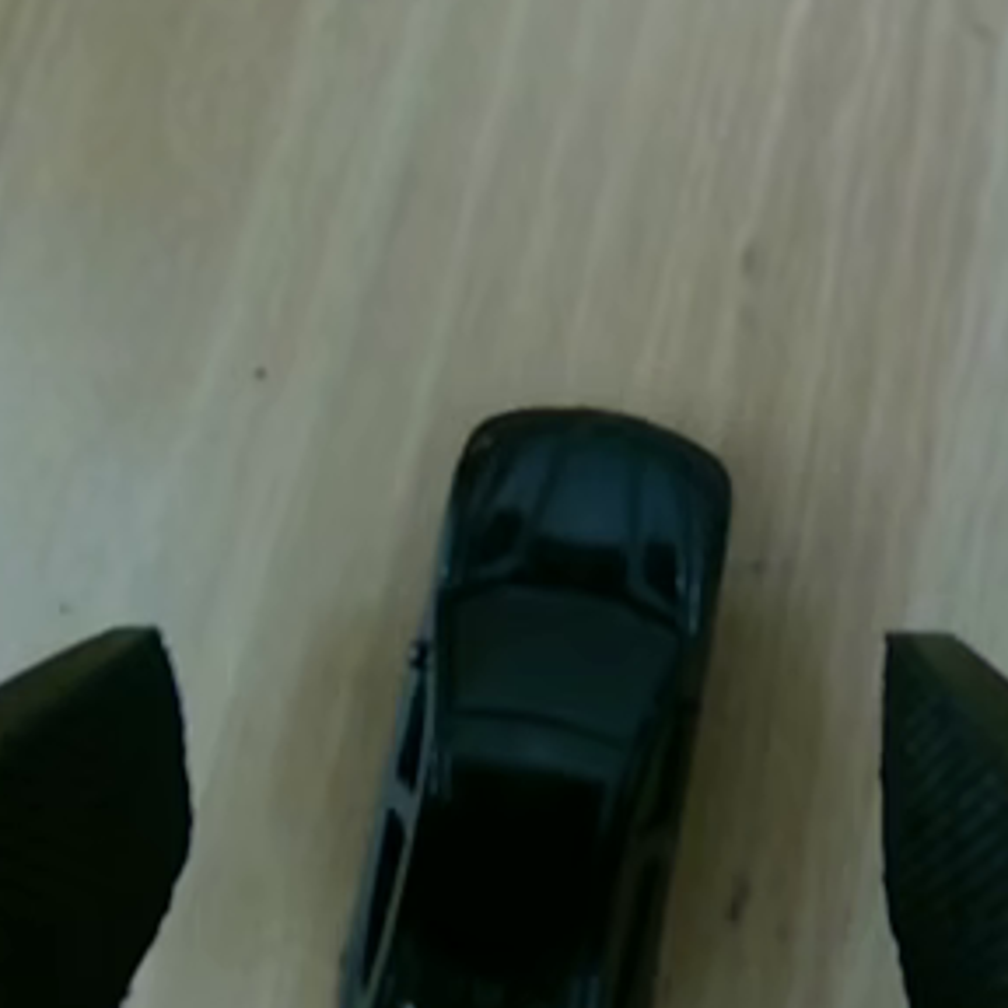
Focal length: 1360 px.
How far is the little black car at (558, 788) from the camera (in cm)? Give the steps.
Real span ~ 2.6 cm
Endpoints: (389, 760), (679, 809)
Span in pixels = sqrt((679 - 389)**2 + (809 - 760)**2) = 294 px
Distance = focal length * real span / span in pixels = 1360 * 2.6 / 294 = 12.0 cm
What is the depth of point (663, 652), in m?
0.123
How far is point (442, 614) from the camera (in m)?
0.125
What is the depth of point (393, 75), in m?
0.152
